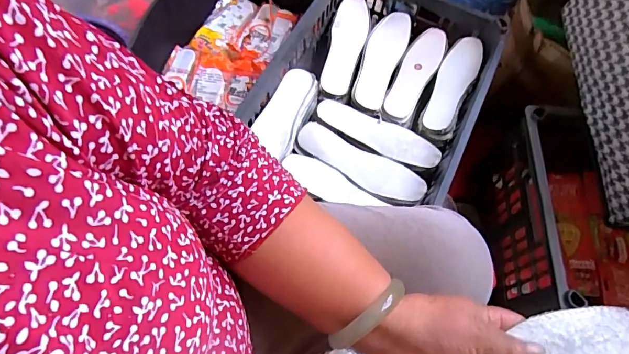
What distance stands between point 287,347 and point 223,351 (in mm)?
127

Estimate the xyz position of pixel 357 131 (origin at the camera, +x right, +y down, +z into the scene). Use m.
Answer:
(0.076, -0.080, 0.729)

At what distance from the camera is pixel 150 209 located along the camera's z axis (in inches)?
8.65

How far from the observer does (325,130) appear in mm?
727

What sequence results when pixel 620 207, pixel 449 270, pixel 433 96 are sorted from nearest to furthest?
pixel 449 270 → pixel 620 207 → pixel 433 96

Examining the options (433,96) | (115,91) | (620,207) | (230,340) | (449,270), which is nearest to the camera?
(115,91)

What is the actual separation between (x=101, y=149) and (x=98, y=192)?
0.105ft

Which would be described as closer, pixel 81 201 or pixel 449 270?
pixel 81 201

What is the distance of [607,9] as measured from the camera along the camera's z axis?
62.2cm

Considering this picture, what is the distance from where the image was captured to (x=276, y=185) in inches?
12.95

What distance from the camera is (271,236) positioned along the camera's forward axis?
313 mm

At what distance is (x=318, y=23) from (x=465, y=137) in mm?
351

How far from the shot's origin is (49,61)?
0.180 metres

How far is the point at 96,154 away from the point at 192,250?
7.8 cm

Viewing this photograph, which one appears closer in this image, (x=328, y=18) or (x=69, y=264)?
(x=69, y=264)

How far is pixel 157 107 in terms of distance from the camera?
24.8 centimetres

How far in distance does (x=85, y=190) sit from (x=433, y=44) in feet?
2.476

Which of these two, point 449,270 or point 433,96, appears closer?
point 449,270

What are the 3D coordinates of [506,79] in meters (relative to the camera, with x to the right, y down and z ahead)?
(0.396, -0.200, 0.849)

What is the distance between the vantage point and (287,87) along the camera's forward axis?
0.730 metres

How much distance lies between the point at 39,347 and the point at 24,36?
0.126 meters

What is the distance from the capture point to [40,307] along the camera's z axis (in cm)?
15.6

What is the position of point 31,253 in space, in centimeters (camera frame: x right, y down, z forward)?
(-11.0, 3.0, 15.7)
